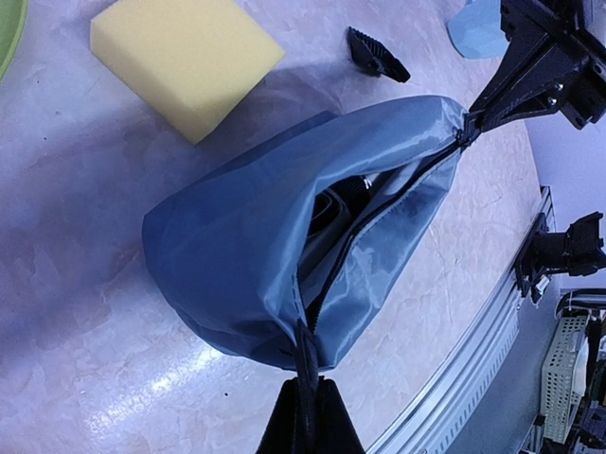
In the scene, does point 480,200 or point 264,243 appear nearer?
point 264,243

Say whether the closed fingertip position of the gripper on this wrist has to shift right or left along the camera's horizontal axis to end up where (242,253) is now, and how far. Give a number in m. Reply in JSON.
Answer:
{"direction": "left", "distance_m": 0.019}

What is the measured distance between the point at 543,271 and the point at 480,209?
0.24 m

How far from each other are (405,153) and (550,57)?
0.13 meters

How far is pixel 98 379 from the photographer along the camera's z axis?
0.14m

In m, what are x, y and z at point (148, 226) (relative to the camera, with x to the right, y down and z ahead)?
(-0.073, -0.001, 0.146)

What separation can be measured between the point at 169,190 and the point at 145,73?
6.2cm

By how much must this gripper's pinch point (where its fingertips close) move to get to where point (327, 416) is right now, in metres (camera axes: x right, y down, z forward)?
(0.004, -0.006, -0.023)

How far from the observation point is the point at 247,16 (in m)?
0.16

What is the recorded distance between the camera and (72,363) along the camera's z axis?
0.424ft

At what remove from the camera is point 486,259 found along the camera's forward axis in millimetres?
373

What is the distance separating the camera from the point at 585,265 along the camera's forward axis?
1.284 feet

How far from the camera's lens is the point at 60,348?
0.415ft

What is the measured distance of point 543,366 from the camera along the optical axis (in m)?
0.56

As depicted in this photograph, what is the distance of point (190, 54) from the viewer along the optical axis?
140 mm

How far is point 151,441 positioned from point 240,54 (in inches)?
8.53

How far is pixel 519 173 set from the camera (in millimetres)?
472

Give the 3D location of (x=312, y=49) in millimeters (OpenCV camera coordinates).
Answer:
(7, -132, 225)

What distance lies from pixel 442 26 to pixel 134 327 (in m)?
0.46

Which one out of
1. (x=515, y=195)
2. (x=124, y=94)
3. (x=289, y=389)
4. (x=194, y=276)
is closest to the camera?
(x=289, y=389)

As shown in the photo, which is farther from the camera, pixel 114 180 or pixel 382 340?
pixel 382 340

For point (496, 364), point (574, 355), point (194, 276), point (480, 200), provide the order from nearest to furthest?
point (194, 276) < point (480, 200) < point (496, 364) < point (574, 355)

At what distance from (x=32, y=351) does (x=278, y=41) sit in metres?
0.24

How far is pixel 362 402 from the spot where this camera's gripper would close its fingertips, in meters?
0.18

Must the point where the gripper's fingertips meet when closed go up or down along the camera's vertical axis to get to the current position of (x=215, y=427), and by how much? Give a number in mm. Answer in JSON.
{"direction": "down", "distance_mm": 68}

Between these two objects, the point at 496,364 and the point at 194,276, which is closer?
the point at 194,276

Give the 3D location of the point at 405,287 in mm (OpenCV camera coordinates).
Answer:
(86, 50, 273)
